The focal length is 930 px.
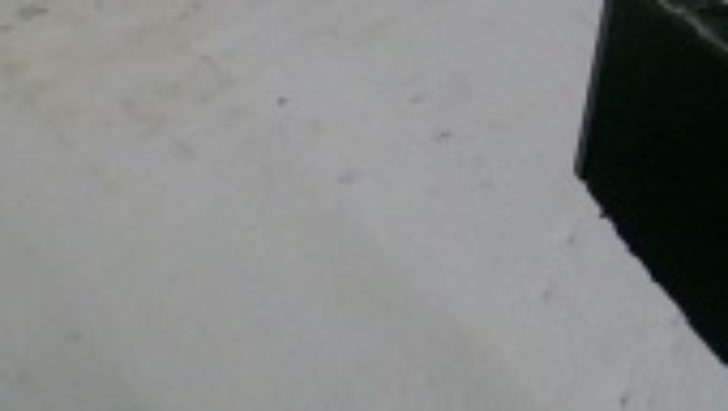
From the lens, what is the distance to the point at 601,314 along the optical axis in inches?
9.05

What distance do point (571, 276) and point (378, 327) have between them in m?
0.05

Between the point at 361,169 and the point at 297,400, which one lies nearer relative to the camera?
the point at 297,400

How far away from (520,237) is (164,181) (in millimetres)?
88

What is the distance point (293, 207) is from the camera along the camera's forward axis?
0.770 ft

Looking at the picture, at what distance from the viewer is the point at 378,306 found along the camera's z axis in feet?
0.72

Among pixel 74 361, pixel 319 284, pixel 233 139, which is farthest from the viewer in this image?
pixel 233 139

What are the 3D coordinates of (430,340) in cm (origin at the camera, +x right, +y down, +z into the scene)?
(1.3, 2.9, 21.7)

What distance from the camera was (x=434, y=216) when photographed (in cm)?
24.1

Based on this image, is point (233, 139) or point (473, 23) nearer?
point (233, 139)

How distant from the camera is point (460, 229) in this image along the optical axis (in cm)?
23.9

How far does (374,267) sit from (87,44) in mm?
108

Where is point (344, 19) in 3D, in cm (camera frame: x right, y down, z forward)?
(-0.6, -5.8, 28.8)

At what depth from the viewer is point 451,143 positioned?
10.20 inches

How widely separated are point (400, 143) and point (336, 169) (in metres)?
0.02

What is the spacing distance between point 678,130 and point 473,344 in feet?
0.42

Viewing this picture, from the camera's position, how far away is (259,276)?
0.721 feet

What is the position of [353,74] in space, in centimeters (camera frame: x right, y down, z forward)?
(-0.3, -3.8, 27.1)

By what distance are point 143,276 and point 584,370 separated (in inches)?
3.89

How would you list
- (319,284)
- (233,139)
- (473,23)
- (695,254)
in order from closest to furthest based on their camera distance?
(695,254) → (319,284) → (233,139) → (473,23)

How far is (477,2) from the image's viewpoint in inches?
11.93

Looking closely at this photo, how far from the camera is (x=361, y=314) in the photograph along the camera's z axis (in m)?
0.22

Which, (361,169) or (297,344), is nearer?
(297,344)
